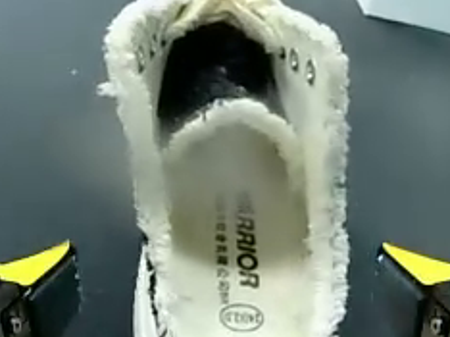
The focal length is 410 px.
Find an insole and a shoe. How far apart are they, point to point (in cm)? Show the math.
Insole: pixel (239, 274), depth ~ 15.4 cm
Shoe: pixel (225, 85), depth ~ 16.4 cm
Gap across the image ~ 7.6 cm
Depth gap = 16.4 - 15.4 = 1.0 cm
Distance = sqrt(gap across the image**2 + depth gap**2) = sqrt(7.6**2 + 1.0**2) = 7.7 cm
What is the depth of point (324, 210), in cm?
13.6
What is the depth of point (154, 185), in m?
0.130
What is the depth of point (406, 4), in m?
0.367
